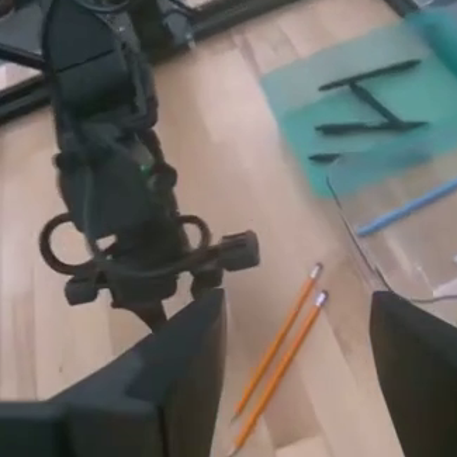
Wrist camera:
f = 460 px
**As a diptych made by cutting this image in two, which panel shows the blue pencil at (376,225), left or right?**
right

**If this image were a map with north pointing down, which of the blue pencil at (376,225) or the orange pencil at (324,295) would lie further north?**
the orange pencil

